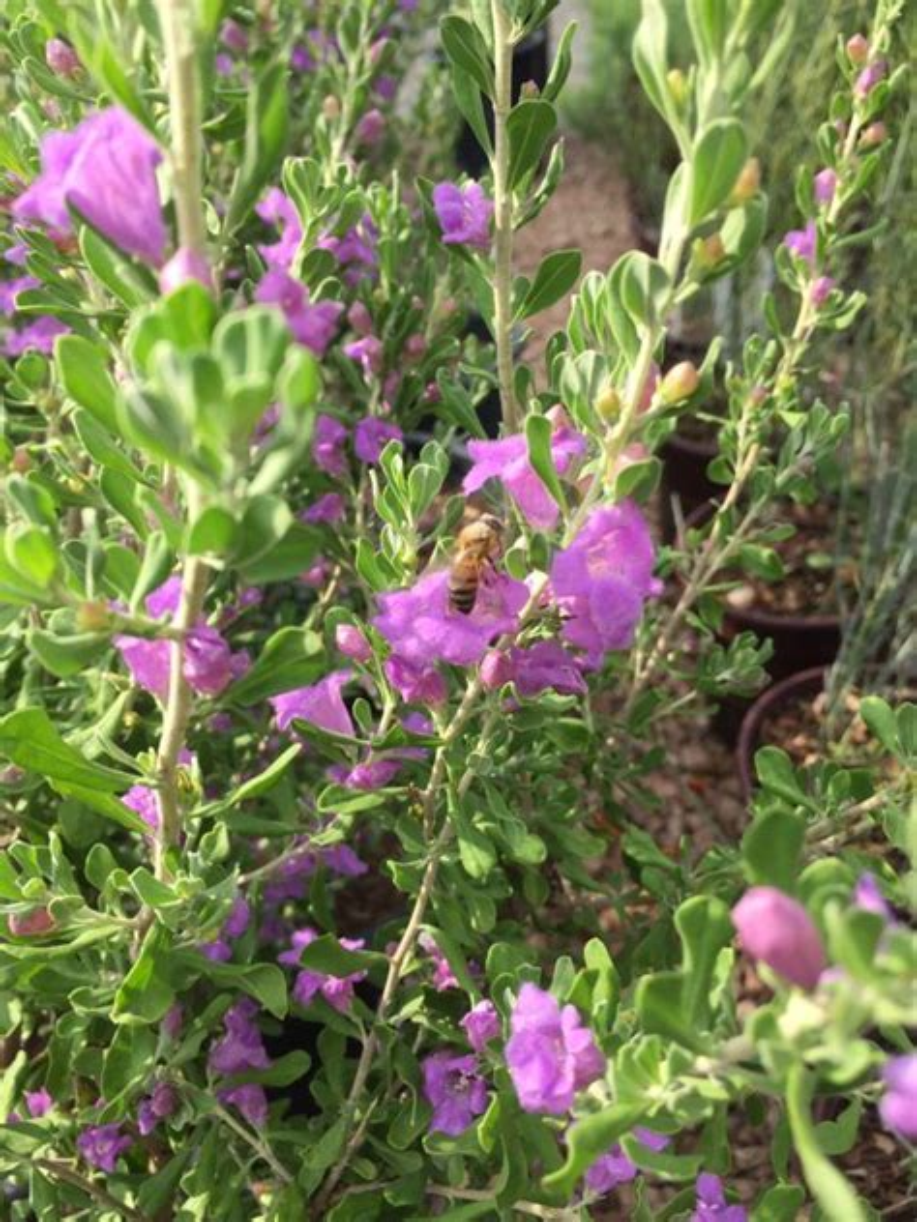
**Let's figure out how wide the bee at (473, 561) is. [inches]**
Around 0.2 inches.

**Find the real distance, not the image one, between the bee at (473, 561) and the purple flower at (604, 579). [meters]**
Around 0.020 meters.

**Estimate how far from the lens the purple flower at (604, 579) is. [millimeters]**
Around 254 millimeters.

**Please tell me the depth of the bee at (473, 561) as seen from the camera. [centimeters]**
Around 26.4 centimeters.

